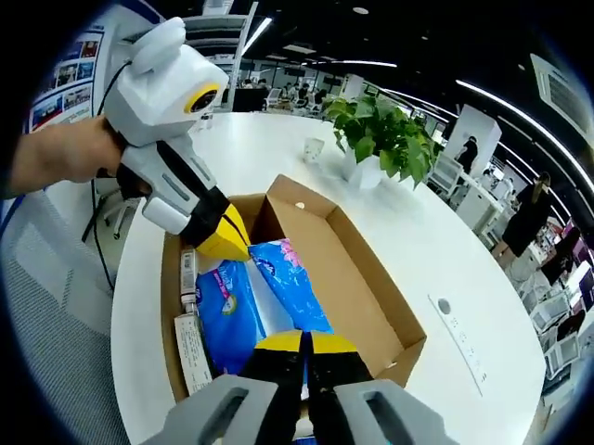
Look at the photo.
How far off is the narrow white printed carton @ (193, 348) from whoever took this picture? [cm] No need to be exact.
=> 14 cm
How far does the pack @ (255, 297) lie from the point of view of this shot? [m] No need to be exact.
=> 0.14 m
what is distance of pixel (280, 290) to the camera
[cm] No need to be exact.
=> 15 cm
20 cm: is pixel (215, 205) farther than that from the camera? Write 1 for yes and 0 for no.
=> 0
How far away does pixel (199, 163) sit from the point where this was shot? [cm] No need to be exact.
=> 14 cm
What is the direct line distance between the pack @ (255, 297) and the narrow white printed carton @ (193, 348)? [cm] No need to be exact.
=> 9 cm
